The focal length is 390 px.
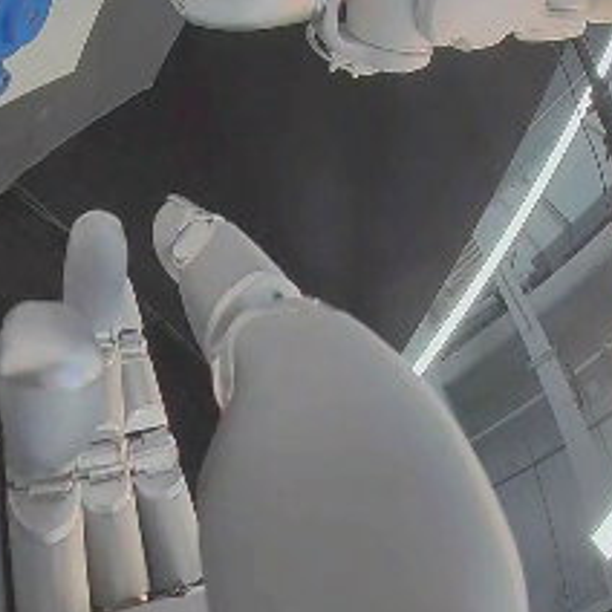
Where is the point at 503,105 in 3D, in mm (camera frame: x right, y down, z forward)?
(743, -591, 1319)

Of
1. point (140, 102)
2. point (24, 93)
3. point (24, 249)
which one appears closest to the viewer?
point (24, 93)

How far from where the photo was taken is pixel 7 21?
164mm

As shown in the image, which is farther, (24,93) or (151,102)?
(151,102)

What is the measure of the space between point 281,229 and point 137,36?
0.777 m

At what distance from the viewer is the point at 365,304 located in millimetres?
1427

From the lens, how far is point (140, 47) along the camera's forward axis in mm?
514

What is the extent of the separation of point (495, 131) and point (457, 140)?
0.594 ft

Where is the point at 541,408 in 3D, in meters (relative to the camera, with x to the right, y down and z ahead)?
(1.709, 0.528, 2.548)

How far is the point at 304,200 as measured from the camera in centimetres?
121.4

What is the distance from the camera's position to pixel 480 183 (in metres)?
1.394

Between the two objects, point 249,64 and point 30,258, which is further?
point 249,64

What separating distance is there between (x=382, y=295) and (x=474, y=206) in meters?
0.450

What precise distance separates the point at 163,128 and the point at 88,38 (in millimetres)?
706

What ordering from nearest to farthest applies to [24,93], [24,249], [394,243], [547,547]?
[24,93], [24,249], [394,243], [547,547]

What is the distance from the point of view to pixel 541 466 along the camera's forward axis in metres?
2.418

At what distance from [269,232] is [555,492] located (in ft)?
7.906

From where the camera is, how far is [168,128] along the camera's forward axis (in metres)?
1.001

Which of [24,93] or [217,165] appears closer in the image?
[24,93]

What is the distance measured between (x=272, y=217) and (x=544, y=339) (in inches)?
78.42

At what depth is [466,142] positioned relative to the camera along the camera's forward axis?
1.318 metres

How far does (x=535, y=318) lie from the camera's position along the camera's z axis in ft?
7.755

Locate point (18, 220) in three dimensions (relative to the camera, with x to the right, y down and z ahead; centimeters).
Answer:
(-57.7, -15.9, 64.9)
